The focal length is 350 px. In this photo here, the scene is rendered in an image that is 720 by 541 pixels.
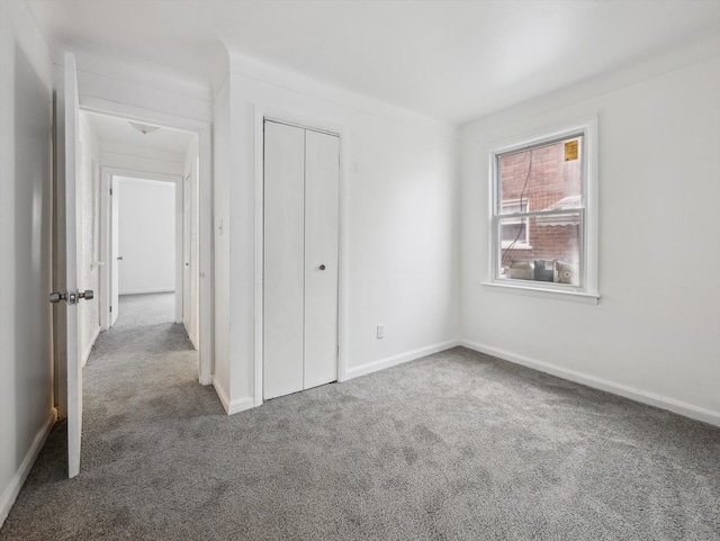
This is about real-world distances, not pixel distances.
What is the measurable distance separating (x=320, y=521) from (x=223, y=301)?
164 centimetres

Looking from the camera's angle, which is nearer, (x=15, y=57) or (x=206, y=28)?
(x=15, y=57)

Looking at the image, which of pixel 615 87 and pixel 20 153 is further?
pixel 615 87

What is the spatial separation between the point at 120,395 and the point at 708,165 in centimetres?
441

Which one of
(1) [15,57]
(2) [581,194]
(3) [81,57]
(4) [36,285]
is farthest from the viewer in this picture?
(2) [581,194]

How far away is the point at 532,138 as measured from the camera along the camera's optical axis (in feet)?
10.4

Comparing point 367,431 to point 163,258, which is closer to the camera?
point 367,431

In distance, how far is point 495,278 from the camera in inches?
141

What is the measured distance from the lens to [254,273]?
97.0 inches

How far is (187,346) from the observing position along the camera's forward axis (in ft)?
13.0

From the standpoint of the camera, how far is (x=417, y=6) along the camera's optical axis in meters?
1.89

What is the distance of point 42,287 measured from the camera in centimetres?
202

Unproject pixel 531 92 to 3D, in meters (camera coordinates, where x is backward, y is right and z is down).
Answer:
(-2.98, 1.48, -1.53)

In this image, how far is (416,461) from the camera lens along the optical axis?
184cm

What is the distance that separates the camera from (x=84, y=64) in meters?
2.34

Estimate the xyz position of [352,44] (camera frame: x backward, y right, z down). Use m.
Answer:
(-2.25, -0.05, -1.48)

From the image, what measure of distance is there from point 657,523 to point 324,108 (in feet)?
10.2

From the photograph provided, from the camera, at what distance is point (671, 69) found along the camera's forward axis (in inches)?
92.3

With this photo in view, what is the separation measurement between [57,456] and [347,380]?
6.13 feet

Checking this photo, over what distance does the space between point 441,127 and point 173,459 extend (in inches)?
141

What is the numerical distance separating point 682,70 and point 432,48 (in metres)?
1.67

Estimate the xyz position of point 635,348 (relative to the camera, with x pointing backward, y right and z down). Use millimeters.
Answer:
(-2584, 2059, 581)

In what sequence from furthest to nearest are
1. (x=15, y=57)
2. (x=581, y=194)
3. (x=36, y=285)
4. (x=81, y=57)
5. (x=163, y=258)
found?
1. (x=163, y=258)
2. (x=581, y=194)
3. (x=81, y=57)
4. (x=36, y=285)
5. (x=15, y=57)
